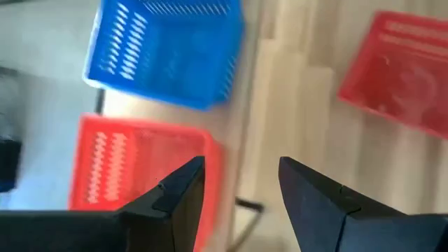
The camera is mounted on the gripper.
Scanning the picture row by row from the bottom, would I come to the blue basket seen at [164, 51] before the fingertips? no
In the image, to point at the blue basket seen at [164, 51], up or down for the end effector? up
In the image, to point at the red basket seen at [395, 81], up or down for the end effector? up
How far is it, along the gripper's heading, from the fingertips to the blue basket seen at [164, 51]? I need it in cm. 19.1 centimetres
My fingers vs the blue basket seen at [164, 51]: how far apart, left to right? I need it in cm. left 8.5 centimetres
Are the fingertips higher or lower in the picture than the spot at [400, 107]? lower
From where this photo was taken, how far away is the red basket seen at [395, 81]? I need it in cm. 30.0 centimetres
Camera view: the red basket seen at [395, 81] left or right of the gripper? right
